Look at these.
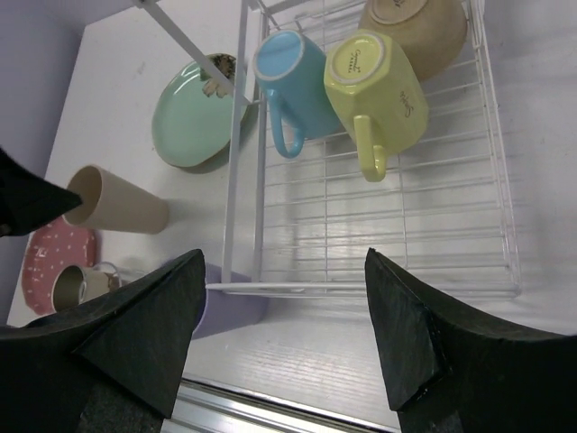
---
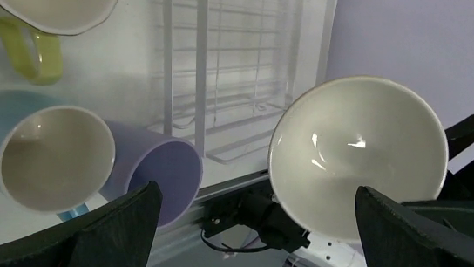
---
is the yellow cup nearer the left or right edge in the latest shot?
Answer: left
